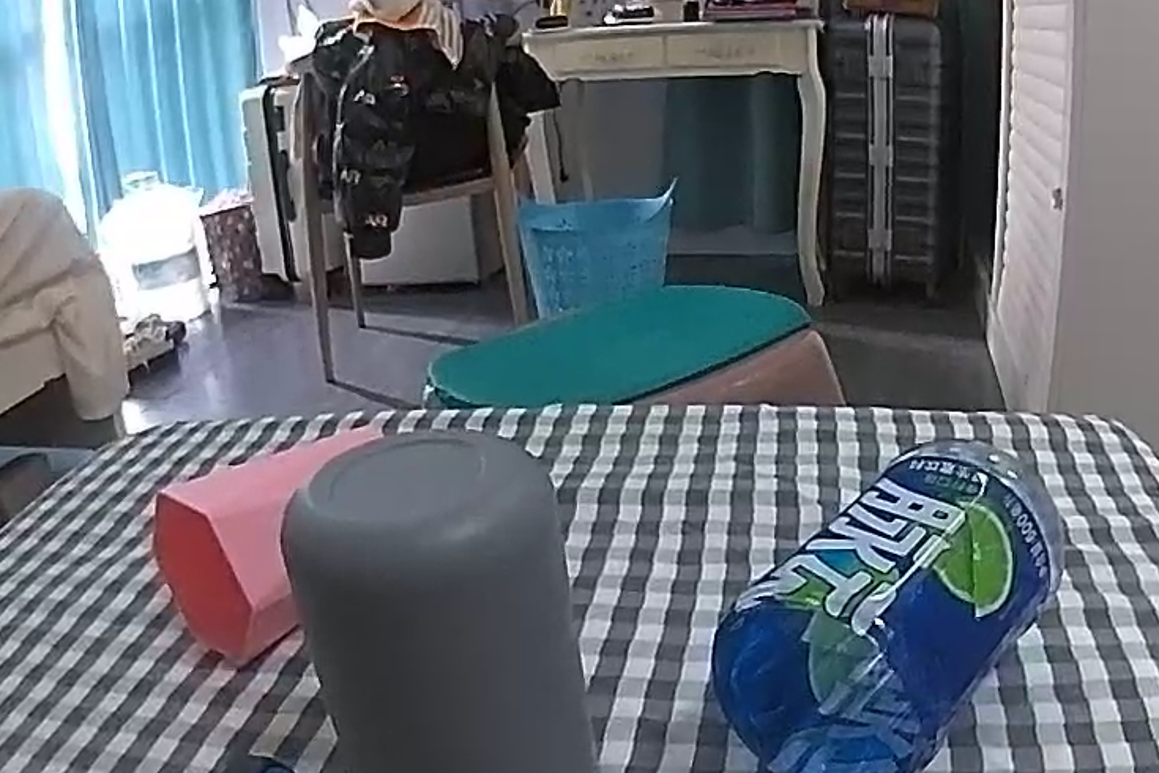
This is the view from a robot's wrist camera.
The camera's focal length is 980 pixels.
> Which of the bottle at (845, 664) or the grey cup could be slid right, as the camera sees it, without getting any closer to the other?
the bottle
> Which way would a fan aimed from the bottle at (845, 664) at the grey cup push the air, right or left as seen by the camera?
left
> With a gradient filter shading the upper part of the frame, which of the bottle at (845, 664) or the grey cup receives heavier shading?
the grey cup
